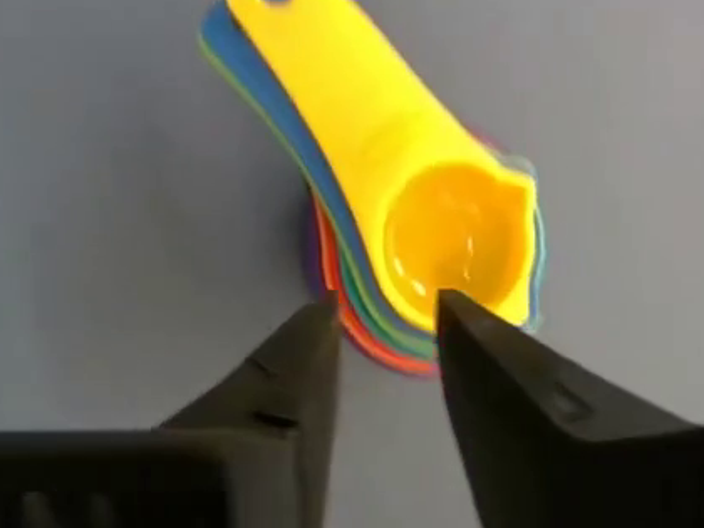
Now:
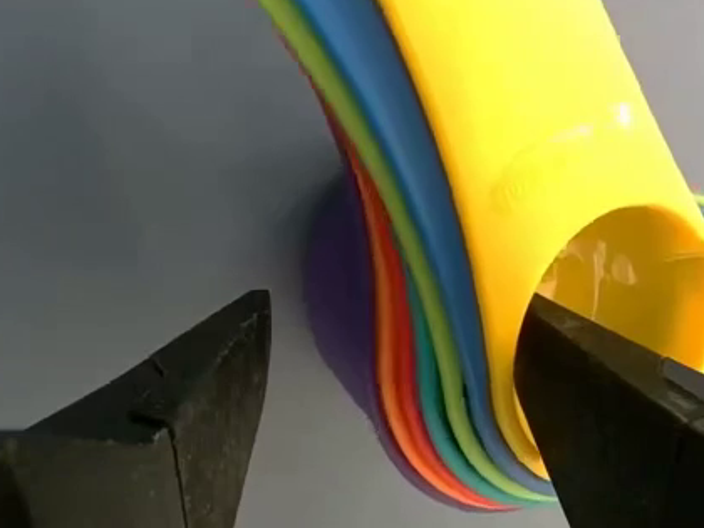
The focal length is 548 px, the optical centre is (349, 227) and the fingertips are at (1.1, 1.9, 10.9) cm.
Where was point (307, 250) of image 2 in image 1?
[302, 244]
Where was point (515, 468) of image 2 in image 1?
[403, 325]
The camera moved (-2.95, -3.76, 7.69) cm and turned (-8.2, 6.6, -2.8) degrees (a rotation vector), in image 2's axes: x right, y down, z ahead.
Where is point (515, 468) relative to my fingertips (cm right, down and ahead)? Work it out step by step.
Same point in image 1: (403, 325)
Lens distortion: small
With the camera's turn undone = (403, 325) rotated by (8.2, -6.6, 2.8) degrees = (336, 246)
Disparity in y = 246 - 468 = -222 px
Pixels from centre = 246 - 227 = 19 px
Depth = (focal length * move down - pixels from centre * move ahead) / disparity = (548 * (-3.76) - 19 * 7.69) / (-222) = (-2060.48 - 146.11) / (-222) = -2206.59 / (-222) = 9.9 cm
Right of the camera = (x - centre x) * depth / focal length = (515 - 349) * 9.9 / 548 = 3.0 cm
Down from the camera = (y - centre y) * depth / focal length = (468 - 227) * 9.9 / 548 = 4.4 cm
From the fingertips = (right, down, depth) - fingertips = (3.0, 4.4, 9.9) - (1.1, 1.9, 10.9) = (1.9, 2.5, -1.0) cm
Between the fingers? no
